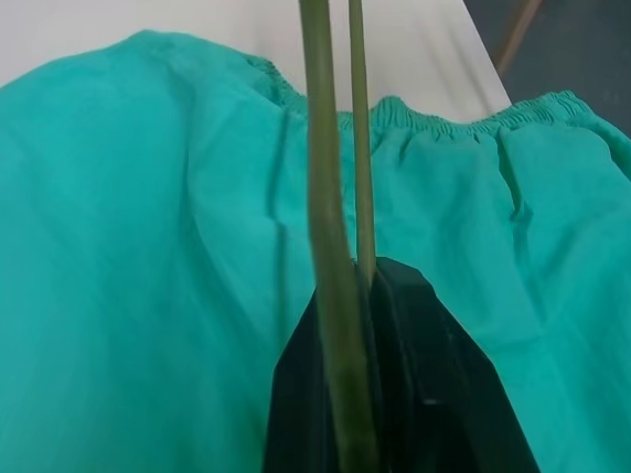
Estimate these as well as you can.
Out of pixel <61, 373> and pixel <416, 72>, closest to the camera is pixel <61, 373>.
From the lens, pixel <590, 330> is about 180 mm away.
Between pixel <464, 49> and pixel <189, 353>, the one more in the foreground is pixel <189, 353>.
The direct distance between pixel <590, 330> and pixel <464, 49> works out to 253 mm.
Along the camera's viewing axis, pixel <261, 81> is 224 mm out.
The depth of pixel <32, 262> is 169 mm.
